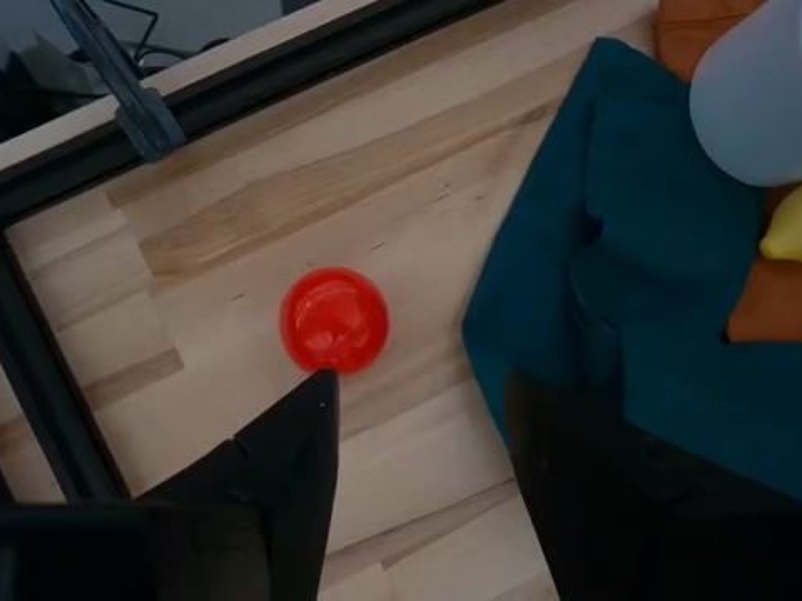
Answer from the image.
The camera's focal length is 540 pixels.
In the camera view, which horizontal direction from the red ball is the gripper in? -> Right.
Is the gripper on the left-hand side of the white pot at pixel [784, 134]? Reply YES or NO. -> YES.
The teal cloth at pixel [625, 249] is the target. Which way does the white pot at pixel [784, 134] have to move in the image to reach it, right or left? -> Left.
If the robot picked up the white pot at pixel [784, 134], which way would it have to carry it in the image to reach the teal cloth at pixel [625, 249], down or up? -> Down.
